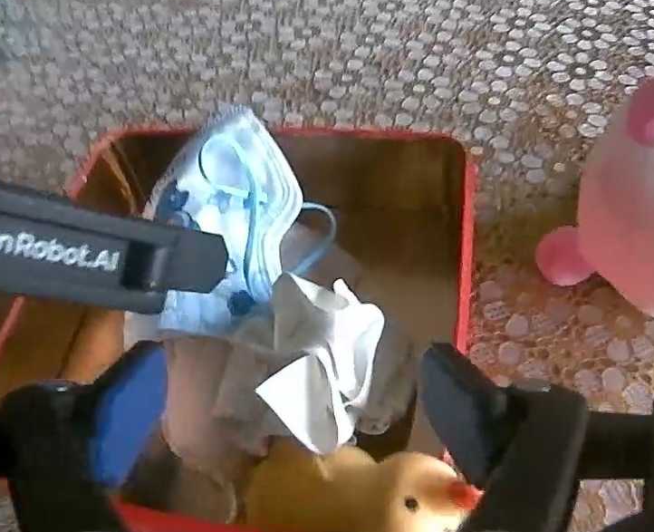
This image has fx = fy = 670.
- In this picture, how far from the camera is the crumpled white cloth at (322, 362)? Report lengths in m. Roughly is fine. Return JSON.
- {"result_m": 0.21}
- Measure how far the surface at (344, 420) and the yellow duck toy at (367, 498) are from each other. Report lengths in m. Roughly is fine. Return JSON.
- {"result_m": 0.04}
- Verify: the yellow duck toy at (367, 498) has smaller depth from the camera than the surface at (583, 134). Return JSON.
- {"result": true}
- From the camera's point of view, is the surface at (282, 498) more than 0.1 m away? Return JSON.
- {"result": true}
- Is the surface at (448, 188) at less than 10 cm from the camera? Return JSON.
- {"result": false}
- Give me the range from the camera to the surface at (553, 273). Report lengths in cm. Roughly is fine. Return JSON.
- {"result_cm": 31}
